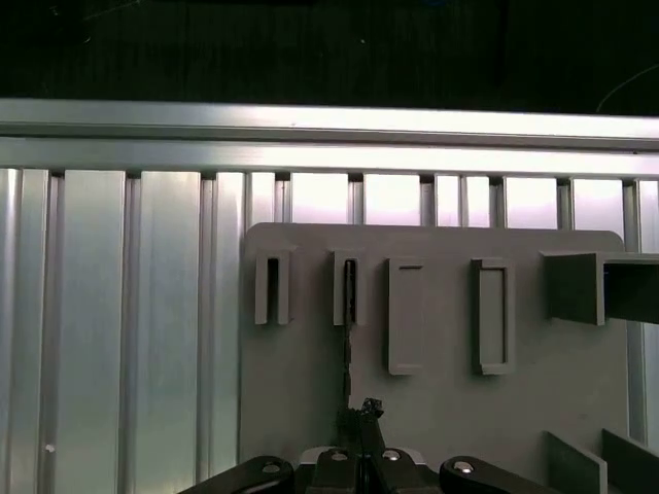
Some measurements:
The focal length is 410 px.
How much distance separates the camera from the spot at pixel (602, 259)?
around 182 millimetres
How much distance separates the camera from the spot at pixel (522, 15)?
around 1092 millimetres
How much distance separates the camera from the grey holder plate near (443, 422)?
around 212 millimetres
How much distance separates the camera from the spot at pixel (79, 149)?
around 212 millimetres
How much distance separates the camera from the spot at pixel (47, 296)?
around 209 millimetres
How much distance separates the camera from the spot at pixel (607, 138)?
around 231 millimetres
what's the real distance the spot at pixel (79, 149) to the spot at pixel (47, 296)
around 78 millimetres
